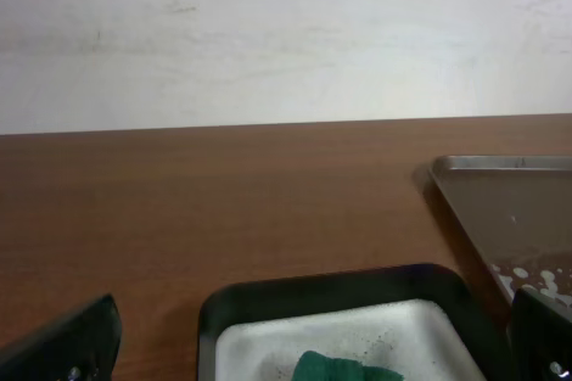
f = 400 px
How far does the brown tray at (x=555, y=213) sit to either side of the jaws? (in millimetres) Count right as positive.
265
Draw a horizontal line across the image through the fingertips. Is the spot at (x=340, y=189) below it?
no
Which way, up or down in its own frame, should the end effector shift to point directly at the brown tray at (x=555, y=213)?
down
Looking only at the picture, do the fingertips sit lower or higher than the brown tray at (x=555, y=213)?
lower
